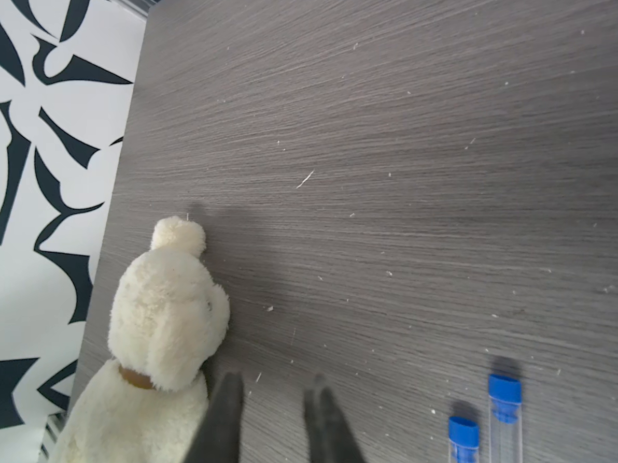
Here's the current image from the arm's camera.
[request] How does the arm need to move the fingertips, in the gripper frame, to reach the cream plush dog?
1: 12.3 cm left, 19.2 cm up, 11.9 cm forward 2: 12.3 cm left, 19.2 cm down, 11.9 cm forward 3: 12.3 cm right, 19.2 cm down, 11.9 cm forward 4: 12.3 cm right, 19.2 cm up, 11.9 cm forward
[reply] 2
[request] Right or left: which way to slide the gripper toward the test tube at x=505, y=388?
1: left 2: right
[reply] 2
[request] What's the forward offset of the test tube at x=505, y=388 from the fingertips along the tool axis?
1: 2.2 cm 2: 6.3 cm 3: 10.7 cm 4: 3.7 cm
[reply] 2
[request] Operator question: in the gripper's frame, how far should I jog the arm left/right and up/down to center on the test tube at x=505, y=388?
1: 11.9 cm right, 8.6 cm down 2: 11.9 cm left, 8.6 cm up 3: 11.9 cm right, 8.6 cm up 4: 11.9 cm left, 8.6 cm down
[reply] 1
